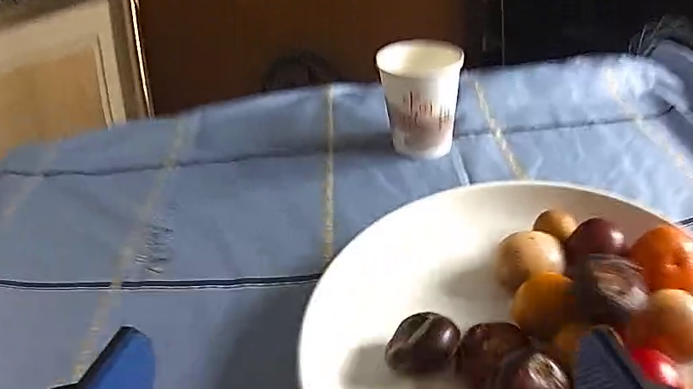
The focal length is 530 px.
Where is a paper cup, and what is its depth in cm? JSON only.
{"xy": [420, 71], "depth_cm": 40.6}
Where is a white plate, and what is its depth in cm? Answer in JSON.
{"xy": [430, 256], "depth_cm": 32.7}
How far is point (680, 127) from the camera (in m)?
0.458
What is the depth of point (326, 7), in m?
1.183
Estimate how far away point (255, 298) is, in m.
0.332
